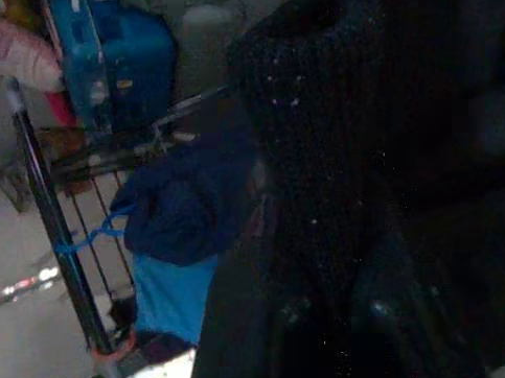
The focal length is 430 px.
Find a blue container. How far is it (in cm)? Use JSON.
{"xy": [118, 49], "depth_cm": 103.9}
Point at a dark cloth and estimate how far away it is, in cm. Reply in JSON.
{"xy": [187, 196], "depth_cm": 71.4}
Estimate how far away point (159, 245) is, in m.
0.666
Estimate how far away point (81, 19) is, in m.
1.005
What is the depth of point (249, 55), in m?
0.058
